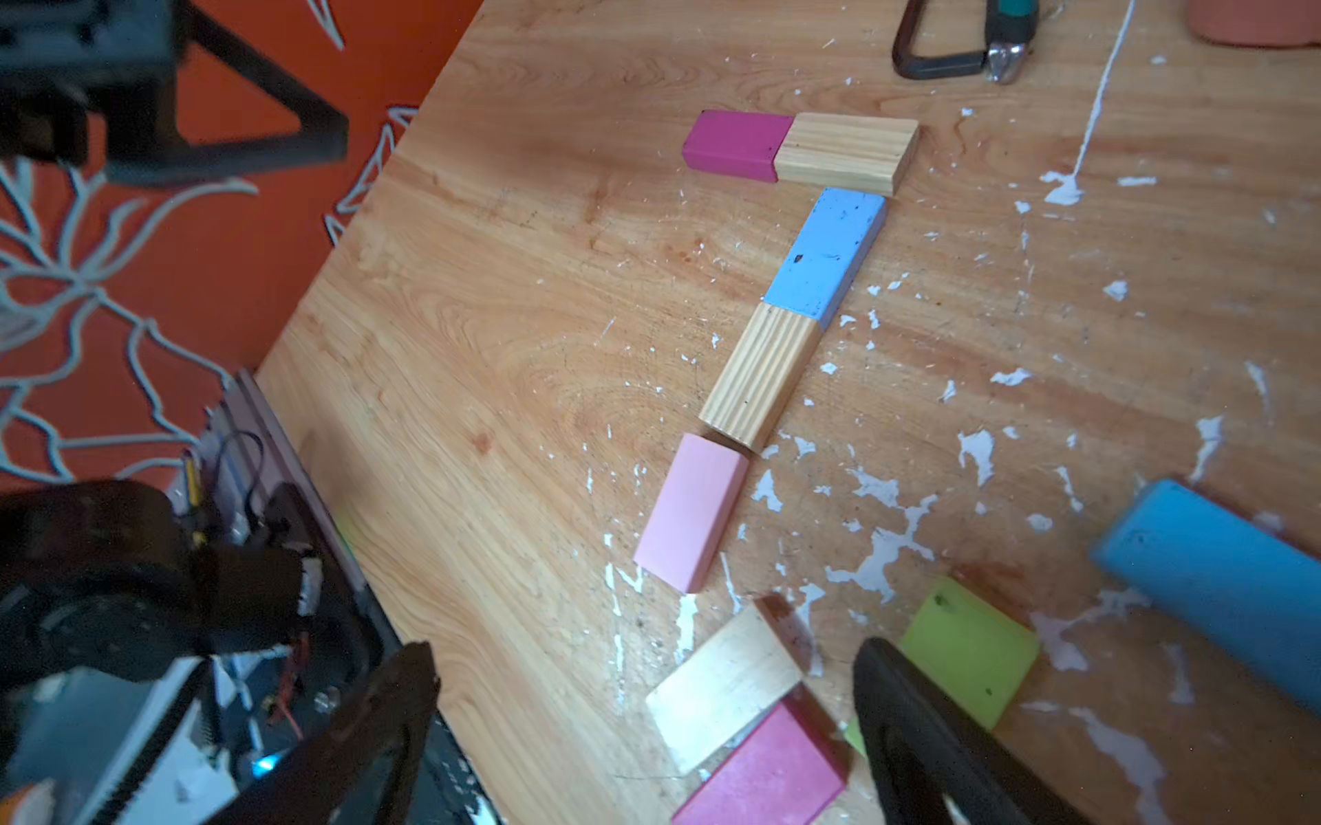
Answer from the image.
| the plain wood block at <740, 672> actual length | 59 mm |
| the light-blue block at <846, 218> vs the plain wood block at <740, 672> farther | the light-blue block |
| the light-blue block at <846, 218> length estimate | 61 mm |
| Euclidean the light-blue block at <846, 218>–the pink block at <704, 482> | 130 mm |
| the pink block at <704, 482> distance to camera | 204 mm |
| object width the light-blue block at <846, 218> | 31 mm |
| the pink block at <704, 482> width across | 31 mm |
